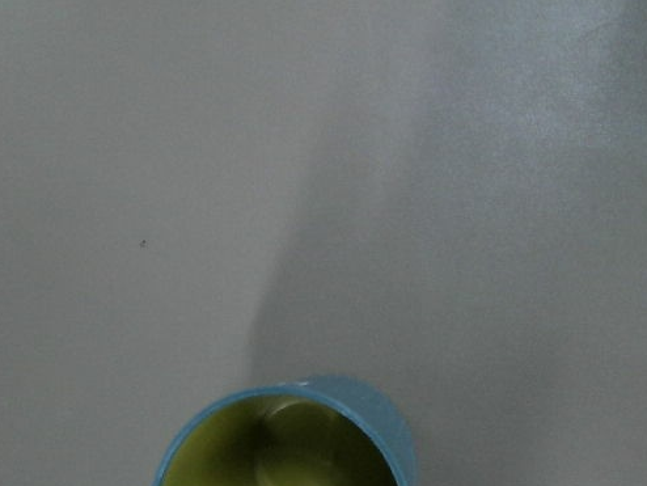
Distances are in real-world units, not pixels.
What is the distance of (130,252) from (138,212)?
21mm

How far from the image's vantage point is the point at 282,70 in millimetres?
307

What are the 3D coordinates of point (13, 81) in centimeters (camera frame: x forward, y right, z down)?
(33.7, -17.0, -8.8)

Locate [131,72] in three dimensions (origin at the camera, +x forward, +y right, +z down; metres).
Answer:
(0.324, -0.101, -0.090)

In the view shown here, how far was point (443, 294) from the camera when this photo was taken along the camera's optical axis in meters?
0.28

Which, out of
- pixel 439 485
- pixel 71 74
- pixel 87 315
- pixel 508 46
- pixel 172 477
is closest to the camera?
pixel 172 477

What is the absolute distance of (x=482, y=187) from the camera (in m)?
0.28

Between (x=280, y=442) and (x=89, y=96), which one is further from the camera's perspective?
(x=89, y=96)

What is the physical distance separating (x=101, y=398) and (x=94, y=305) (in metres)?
0.05

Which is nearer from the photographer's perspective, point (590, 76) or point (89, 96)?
point (590, 76)

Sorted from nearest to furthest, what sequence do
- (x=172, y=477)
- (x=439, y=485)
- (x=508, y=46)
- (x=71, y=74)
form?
(x=172, y=477), (x=439, y=485), (x=508, y=46), (x=71, y=74)

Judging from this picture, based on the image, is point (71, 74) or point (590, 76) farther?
point (71, 74)

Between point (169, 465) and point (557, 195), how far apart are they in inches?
7.74

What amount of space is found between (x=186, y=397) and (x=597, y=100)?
23.7 centimetres

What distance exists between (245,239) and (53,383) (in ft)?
0.41

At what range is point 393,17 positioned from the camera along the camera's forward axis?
300 mm

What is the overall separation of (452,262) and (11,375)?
232 millimetres

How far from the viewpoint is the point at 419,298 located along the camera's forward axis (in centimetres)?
27.7

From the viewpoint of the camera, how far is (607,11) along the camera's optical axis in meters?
0.28

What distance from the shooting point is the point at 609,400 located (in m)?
0.26

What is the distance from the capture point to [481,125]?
0.28m

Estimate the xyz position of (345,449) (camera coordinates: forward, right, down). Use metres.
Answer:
(0.270, 0.010, 0.094)

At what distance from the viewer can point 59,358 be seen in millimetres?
309
